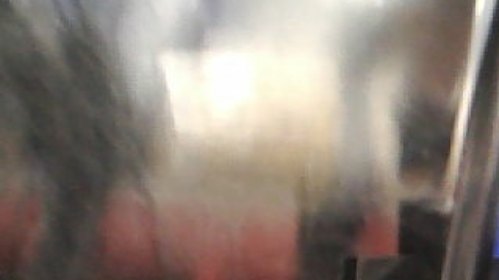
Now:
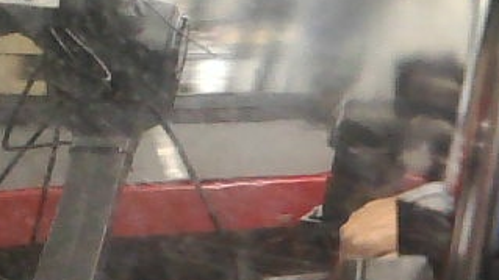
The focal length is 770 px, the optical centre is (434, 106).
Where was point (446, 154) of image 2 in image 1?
[444, 188]
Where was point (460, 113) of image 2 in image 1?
[457, 152]
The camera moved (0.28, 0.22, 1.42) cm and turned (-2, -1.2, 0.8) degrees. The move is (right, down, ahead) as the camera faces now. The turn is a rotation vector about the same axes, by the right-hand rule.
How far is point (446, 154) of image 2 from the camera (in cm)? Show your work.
In image 1: (444, 188)
Lens distortion: small
Without the rotation = (444, 188) rotated by (2, 1.2, -0.8) degrees = (461, 161)
Disparity in x = 461 - 446 = 15 px
Pixels from centre = 461 - 434 = 27 px
Depth = (focal length * move right - pixels from centre * move ahead) / disparity = (770 * 0.28 - 27 * 1.42) / 15 = (215.6 - 38.34) / 15 = 177.26 / 15 = 11.8 cm
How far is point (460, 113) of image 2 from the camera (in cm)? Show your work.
In image 1: (457, 152)
Lens distortion: small
Without the rotation = (457, 152) rotated by (2, 1.2, -0.8) degrees = (474, 125)
Disparity in x = 474 - 460 = 14 px
Pixels from centre = 474 - 434 = 40 px
Depth = (focal length * move right - pixels from centre * move ahead) / disparity = (770 * 0.28 - 40 * 1.42) / 14 = (215.6 - 56.8) / 14 = 158.8 / 14 = 11.3 cm
